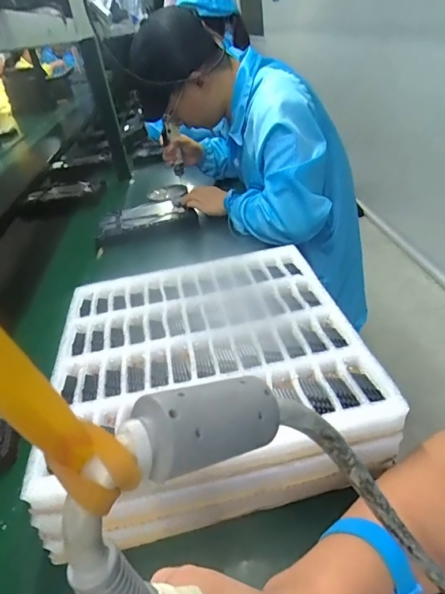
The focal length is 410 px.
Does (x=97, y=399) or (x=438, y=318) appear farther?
(x=438, y=318)

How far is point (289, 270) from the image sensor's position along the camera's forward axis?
571 mm

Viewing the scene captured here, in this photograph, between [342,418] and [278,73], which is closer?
[342,418]

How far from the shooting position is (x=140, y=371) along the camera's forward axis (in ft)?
1.476

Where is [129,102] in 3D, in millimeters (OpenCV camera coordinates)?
(-278, -585, 1219)

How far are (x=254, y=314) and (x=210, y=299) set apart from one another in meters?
0.071

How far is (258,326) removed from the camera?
491 mm

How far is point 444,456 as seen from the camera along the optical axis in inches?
13.74

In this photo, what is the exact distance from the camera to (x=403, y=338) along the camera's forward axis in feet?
5.055

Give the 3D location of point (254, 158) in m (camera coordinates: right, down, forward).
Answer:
(0.063, -0.273, 0.801)

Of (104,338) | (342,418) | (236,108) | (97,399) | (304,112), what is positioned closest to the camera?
(342,418)

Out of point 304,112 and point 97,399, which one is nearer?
point 97,399

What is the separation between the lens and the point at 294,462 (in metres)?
0.363

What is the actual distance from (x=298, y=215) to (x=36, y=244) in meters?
0.910

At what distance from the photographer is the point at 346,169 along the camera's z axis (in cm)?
80.9

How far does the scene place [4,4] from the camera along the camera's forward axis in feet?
1.804

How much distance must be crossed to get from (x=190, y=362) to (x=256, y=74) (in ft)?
1.902

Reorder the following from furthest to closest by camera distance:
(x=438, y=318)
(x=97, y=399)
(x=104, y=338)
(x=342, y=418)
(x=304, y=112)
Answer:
(x=438, y=318) → (x=304, y=112) → (x=104, y=338) → (x=97, y=399) → (x=342, y=418)

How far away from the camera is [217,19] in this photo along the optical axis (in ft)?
3.688

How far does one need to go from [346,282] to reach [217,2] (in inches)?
36.04

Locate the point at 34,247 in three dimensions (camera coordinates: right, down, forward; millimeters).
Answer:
(-596, -158, 1286)

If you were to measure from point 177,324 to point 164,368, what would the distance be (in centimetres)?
7.2

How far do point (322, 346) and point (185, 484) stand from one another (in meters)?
0.197
